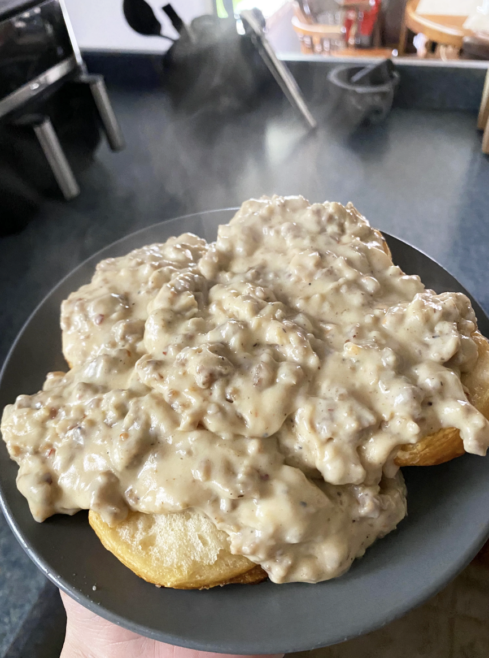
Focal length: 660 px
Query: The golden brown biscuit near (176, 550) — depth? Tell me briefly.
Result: Approximately 27.3 centimeters.
